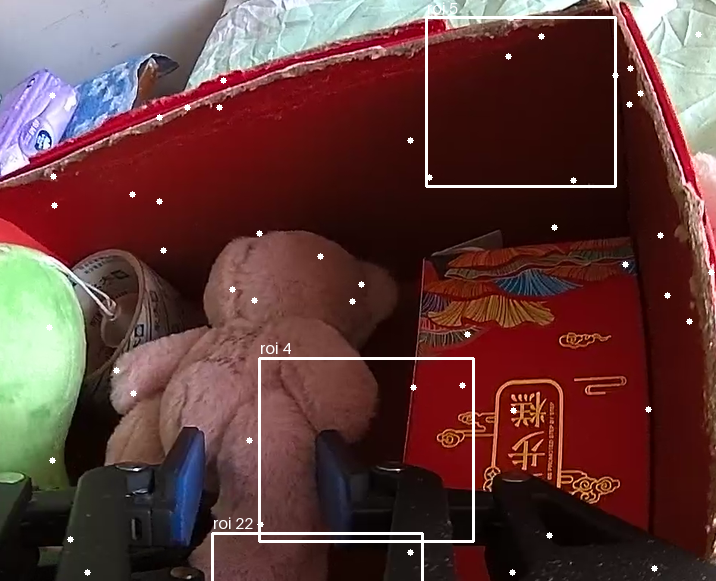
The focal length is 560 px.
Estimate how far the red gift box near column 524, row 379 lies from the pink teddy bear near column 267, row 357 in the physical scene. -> 8.4 cm
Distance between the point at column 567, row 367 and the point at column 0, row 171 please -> 54.4 cm
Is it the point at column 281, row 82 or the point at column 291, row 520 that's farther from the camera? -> The point at column 281, row 82
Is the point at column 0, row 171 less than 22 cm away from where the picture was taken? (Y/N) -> N
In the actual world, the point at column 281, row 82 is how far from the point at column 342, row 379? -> 9.4 cm
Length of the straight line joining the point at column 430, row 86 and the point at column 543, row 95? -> 3.5 cm
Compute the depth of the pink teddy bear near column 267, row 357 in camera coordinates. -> 17.4 cm
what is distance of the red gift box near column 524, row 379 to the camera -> 18.0 cm
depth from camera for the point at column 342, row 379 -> 16.8 cm
